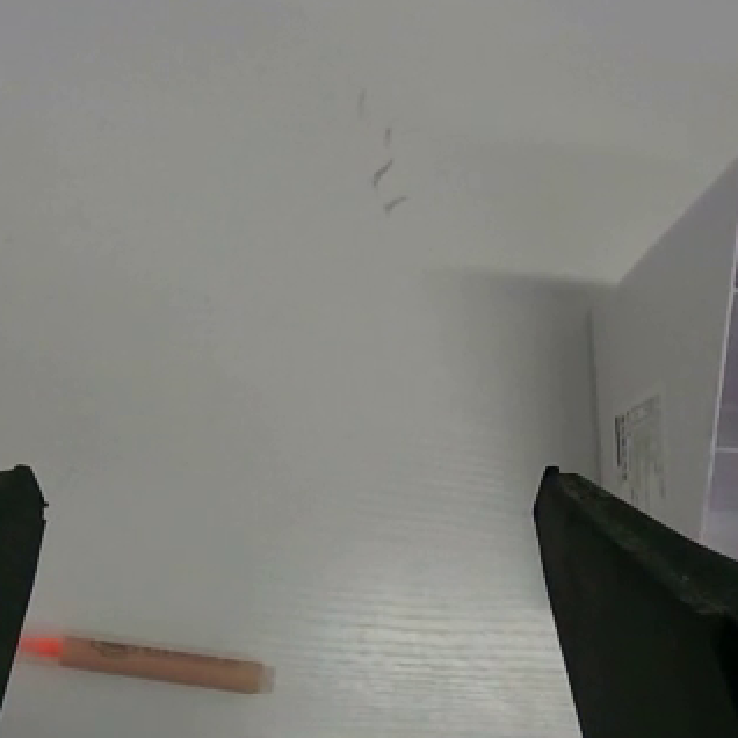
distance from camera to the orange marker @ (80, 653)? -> Somewhere near 34.2 centimeters.
